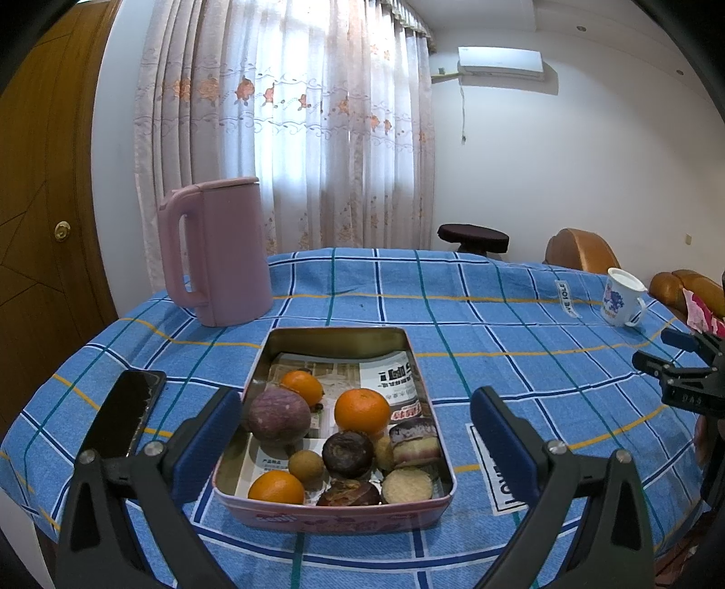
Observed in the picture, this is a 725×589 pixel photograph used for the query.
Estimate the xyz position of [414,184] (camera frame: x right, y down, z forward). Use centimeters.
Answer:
(48.9, -102.1, 206.0)

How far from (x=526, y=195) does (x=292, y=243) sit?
2133 millimetres

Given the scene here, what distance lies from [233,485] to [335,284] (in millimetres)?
374

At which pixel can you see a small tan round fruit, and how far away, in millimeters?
(306, 465), 170 millimeters

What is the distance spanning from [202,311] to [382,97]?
1.864 meters

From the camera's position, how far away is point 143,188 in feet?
2.000

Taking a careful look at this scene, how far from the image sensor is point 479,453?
197 millimetres

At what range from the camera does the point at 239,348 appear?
0.338m

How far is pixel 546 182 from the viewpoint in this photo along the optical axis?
6.094ft

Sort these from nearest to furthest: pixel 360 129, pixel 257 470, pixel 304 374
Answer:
pixel 257 470 → pixel 304 374 → pixel 360 129

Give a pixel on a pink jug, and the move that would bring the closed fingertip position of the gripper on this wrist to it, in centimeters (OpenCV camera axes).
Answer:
(218,252), offset (-18.9, -11.5, 21.7)

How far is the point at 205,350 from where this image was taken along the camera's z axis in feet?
1.068

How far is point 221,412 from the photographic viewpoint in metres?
0.086

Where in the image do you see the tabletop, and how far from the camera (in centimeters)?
[499,326], 38.6 centimeters

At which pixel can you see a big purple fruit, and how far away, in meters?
(279, 417), 0.188 meters

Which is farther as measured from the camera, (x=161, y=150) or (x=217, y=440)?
(x=161, y=150)

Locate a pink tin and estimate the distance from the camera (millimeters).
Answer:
[335,517], 125 millimeters

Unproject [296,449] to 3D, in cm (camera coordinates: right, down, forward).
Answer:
(-4.8, 11.5, 20.4)

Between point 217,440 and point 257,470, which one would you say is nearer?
point 217,440

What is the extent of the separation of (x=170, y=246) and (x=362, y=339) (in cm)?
26.3

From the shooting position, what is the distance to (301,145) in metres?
1.131

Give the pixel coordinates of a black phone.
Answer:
[125, 419]

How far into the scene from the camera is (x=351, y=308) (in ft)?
1.447
